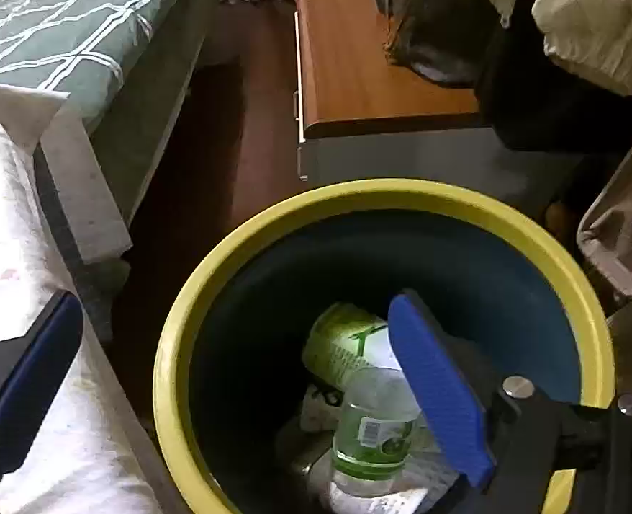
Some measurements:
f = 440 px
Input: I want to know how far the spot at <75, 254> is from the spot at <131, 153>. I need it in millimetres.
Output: Approx. 536 millimetres
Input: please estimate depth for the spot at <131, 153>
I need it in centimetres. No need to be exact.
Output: Approx. 96 centimetres
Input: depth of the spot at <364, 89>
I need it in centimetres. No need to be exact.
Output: Approx. 60 centimetres
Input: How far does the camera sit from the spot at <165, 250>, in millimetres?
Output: Approx. 1274 millimetres
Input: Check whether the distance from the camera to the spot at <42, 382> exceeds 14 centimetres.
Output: No
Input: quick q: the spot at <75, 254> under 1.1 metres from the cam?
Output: Yes
